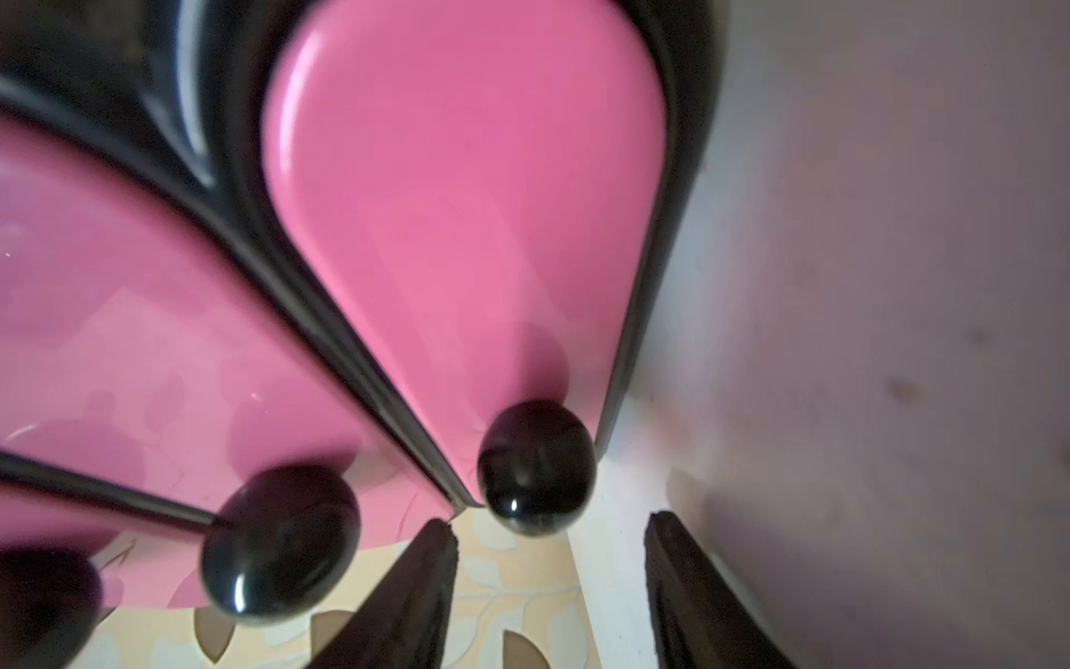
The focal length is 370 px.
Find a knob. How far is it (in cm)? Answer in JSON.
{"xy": [536, 465], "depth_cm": 8.2}
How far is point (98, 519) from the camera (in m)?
0.084
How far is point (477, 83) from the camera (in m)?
0.042
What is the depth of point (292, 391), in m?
0.074
